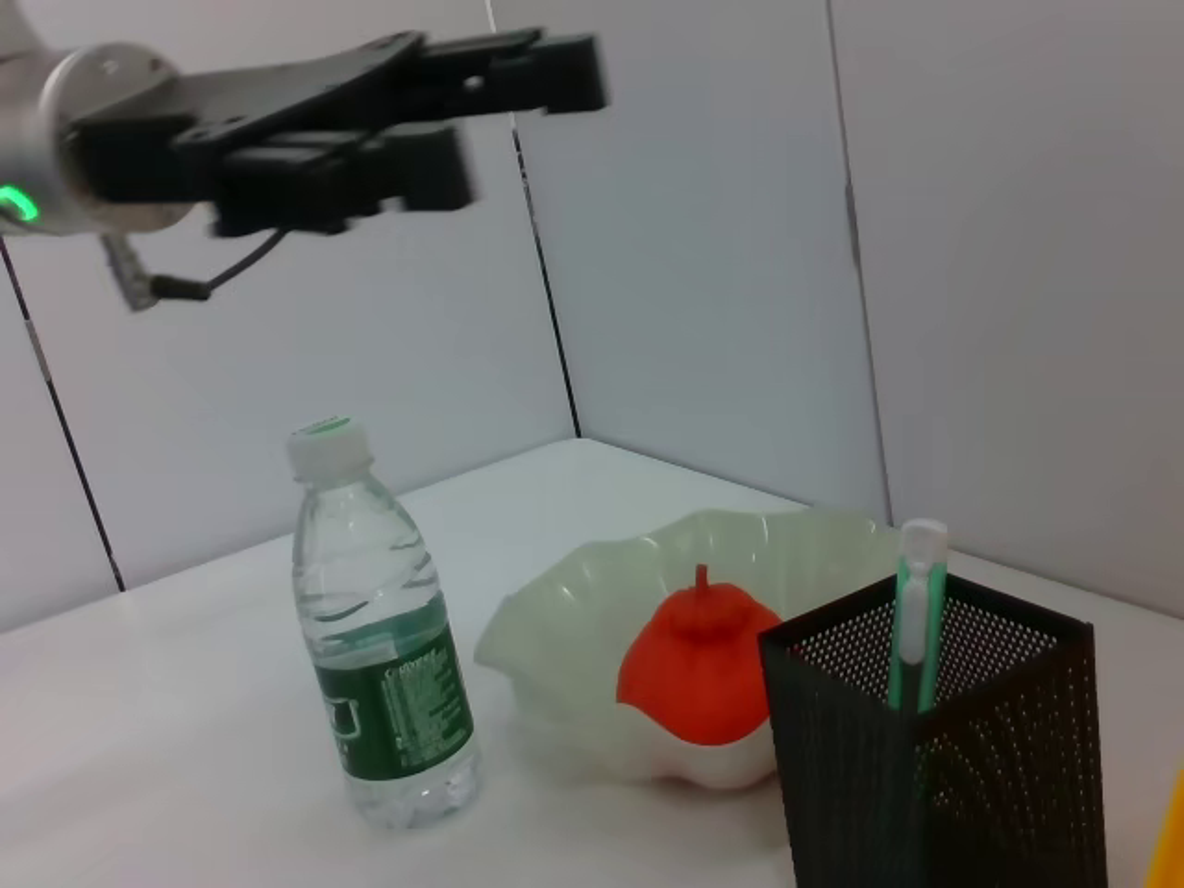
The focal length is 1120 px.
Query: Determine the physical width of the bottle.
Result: Approx. 59 millimeters.
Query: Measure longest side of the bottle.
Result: Approx. 179 millimeters.
